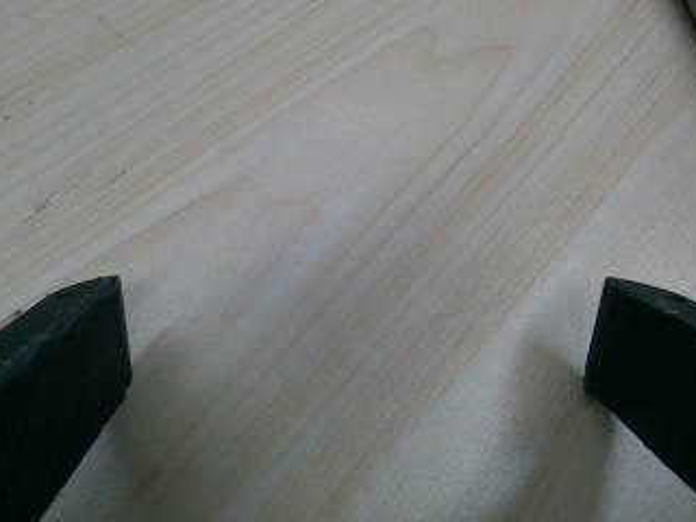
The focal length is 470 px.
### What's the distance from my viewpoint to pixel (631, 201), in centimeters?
Somewhere near 12.9 cm.

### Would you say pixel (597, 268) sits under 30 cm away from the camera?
yes

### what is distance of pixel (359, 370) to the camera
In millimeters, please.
Close to 105 mm.

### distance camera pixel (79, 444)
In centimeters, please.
It's about 6.8 cm away.

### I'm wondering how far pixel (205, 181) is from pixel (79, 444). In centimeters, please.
Best guess: 7.3 cm.

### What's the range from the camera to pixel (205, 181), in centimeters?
Approximately 12.3 cm.

